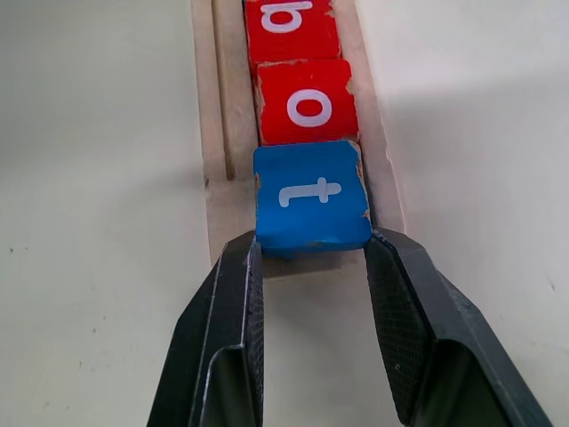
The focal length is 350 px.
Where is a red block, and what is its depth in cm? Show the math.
Pixel: (307, 106)
Endpoints: (258, 104), (354, 99)
Apparent size = sqrt((354 - 258)**2 + (104 - 99)**2) = 96 px
Actual size ~ 3.1 cm
Distance from the camera = focal length * actual size / apparent size = 350 * 3.1 / 96 = 11.3 cm
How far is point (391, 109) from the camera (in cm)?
12.6
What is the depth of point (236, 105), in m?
0.123
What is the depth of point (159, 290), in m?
0.110
